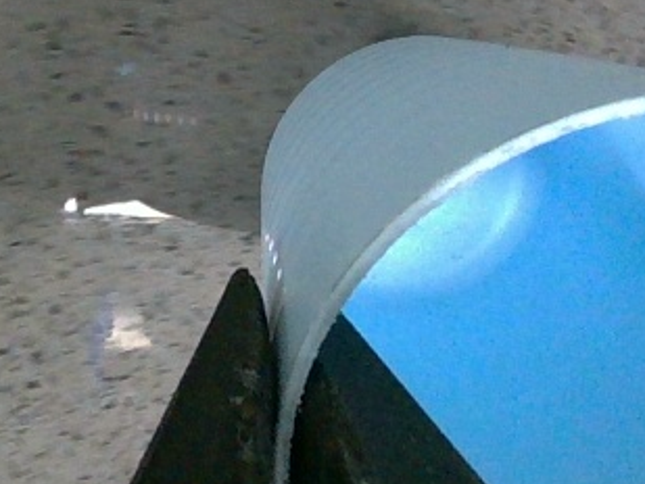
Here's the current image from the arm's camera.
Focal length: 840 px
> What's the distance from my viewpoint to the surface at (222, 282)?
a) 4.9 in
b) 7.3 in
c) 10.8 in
b) 7.3 in
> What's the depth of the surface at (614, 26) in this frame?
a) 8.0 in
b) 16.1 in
a) 8.0 in
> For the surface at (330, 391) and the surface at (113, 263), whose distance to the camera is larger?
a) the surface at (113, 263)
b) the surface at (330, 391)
a) the surface at (113, 263)
